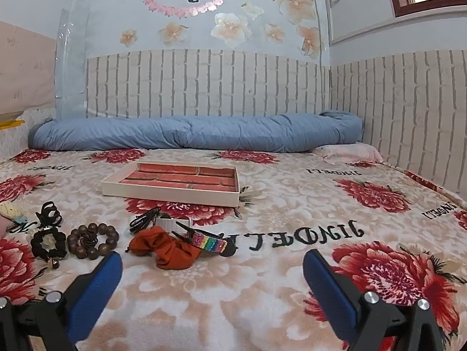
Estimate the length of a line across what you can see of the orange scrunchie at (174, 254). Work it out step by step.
Real size ≈ 8.2 cm
Edges: (135, 234), (192, 264)
Size in pixels = √((192 − 135)² + (264 − 234)²) = 64 px
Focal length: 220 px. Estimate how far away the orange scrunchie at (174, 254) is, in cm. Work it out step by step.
Depth = focal length × real size ÷ size in pixels = 220 × 8.2 ÷ 64 = 28.2 cm
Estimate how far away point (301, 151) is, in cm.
114.2
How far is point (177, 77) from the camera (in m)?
1.344
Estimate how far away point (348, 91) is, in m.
1.191
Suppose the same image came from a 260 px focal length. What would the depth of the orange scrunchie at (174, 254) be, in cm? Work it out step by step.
Depth = focal length × real size ÷ size in pixels = 260 × 8.2 ÷ 64 = 33.3 cm
